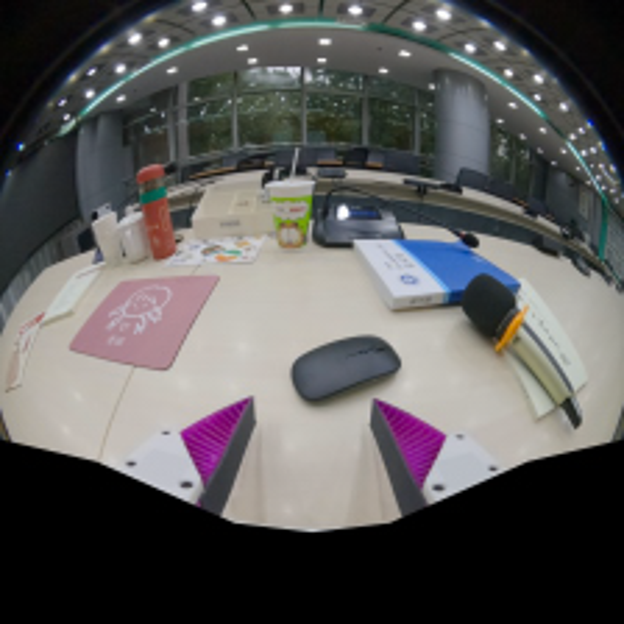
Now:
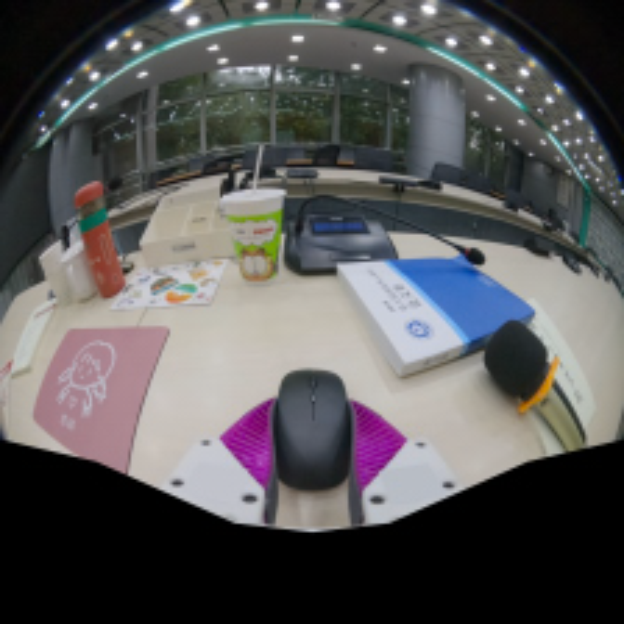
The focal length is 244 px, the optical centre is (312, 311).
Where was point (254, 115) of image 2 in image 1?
[285, 115]
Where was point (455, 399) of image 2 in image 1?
[436, 331]
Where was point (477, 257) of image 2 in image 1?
[472, 241]
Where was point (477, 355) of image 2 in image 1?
[459, 306]
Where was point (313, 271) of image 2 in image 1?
[334, 244]
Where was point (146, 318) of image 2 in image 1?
[199, 271]
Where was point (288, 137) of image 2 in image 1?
[319, 138]
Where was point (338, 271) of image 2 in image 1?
[354, 245]
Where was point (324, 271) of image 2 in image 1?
[343, 245]
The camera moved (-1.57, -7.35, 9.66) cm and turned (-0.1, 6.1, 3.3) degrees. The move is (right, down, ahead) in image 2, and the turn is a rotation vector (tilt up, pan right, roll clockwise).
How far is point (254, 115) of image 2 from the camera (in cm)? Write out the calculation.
In image 1: (285, 115)
Lens distortion: too large to triangulate
Depth ≈ 344.8 cm
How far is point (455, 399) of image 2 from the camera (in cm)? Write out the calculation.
In image 1: (436, 331)
Lens distortion: too large to triangulate
Depth ≈ 20.7 cm
